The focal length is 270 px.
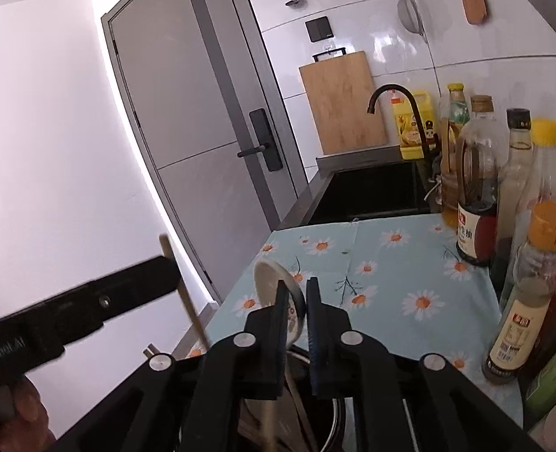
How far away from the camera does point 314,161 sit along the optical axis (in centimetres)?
109.0

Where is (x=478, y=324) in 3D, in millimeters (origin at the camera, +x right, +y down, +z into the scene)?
(256, 131, 258)

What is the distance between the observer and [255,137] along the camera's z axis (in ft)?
3.736

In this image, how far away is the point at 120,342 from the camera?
4.020 feet

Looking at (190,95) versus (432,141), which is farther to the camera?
(190,95)

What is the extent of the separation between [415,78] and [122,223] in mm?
1571

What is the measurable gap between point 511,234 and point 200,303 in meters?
1.880

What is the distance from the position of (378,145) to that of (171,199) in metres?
1.179

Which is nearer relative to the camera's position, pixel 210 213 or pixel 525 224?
pixel 525 224

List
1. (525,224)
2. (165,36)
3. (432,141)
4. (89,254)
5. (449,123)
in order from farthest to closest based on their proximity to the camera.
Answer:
(89,254)
(165,36)
(432,141)
(449,123)
(525,224)

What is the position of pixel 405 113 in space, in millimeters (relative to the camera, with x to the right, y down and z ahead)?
(434, -384, 791)

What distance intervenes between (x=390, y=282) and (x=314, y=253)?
0.188 meters

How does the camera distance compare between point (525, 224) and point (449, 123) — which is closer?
point (525, 224)

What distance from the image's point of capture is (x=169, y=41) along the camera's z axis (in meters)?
1.009

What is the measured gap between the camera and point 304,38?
825mm

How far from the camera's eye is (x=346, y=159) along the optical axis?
3.261 feet

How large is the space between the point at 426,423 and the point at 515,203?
12.13 inches

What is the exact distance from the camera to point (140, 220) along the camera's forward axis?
1446 millimetres

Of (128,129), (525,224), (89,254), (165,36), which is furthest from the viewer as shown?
(128,129)

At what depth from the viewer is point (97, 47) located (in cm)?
107.9

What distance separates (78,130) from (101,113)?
0.183m

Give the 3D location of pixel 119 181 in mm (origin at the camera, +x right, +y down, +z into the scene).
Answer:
(-904, -243, 1330)

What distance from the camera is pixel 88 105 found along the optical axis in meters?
1.116
